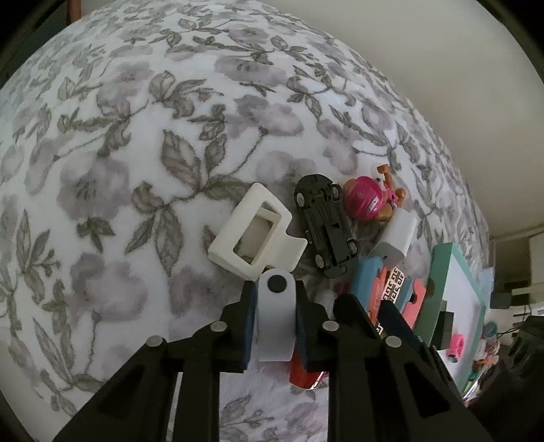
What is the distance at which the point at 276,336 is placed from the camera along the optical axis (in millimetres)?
99

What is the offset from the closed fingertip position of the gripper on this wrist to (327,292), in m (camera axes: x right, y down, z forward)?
(0.044, 0.011, 0.023)

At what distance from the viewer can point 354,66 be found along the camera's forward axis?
245 millimetres

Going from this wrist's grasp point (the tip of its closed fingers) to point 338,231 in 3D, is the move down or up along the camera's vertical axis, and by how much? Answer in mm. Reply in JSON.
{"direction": "up", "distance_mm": 37}

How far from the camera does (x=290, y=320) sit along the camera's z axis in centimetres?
9.8

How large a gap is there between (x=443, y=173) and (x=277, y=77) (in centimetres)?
32.2

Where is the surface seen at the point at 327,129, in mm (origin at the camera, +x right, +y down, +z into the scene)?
(56, -105, 185)

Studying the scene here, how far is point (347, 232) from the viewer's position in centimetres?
14.1

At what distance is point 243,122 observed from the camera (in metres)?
0.156

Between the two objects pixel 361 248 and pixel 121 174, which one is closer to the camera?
pixel 121 174

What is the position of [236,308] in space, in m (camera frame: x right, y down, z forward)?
(-0.016, 0.035, 0.092)

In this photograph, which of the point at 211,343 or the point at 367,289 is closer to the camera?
the point at 211,343

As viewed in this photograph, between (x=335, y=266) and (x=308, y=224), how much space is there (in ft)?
0.109

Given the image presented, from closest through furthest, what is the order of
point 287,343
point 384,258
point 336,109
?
point 287,343 → point 384,258 → point 336,109

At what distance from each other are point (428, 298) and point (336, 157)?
7.59 inches

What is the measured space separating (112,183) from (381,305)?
0.224 metres

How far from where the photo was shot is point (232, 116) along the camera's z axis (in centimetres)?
15.4

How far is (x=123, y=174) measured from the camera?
0.389ft

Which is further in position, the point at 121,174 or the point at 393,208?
the point at 393,208

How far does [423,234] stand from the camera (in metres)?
0.212

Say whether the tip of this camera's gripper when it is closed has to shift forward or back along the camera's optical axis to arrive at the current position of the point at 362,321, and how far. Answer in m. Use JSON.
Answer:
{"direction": "back", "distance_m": 0.030}

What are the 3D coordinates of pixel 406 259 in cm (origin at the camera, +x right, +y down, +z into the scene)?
(14.7, 2.8, 19.2)

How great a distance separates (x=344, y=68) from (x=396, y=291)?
312 mm

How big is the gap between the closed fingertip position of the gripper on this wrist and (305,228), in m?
0.045

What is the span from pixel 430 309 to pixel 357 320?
15.3cm

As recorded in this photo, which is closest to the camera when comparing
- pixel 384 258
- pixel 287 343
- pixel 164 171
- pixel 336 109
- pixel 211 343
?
pixel 211 343

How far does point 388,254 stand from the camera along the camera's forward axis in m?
0.149
